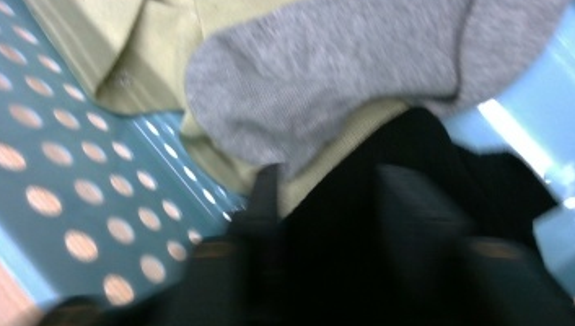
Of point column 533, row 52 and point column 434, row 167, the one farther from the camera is point column 533, row 52.
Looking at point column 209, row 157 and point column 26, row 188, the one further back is point column 209, row 157.
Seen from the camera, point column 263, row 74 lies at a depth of 5in.
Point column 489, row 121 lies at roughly 6in from the camera.
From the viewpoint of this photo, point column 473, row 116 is 6in away.
